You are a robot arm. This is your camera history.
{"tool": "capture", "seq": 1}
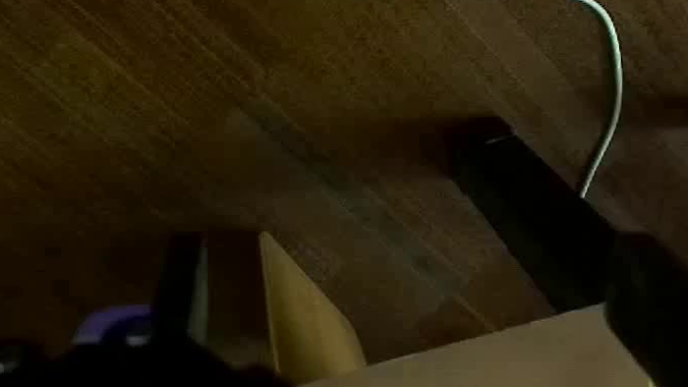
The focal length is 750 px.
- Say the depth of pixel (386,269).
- Roughly 151 cm from the viewpoint.
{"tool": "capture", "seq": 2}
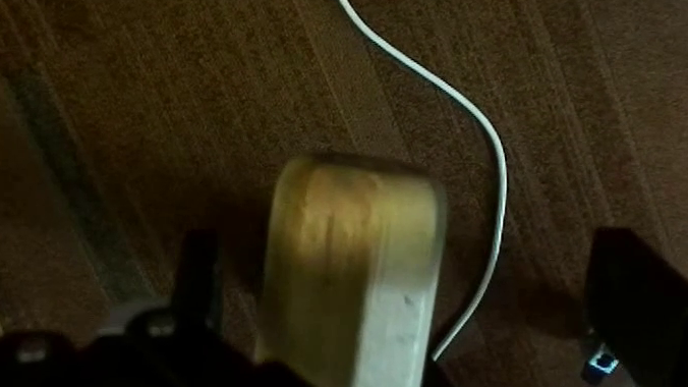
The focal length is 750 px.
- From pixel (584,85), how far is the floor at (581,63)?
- Somewhere around 3 cm.
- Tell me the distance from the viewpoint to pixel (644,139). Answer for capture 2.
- I'd estimate 111 cm.
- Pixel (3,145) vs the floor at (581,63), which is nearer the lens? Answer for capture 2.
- Pixel (3,145), I think.
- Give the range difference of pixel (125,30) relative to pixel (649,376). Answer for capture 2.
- Close to 78 cm.
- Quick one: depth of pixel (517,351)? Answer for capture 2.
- Looks like 114 cm.
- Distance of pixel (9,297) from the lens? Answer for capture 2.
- Pixel (9,297) sits about 95 cm away.
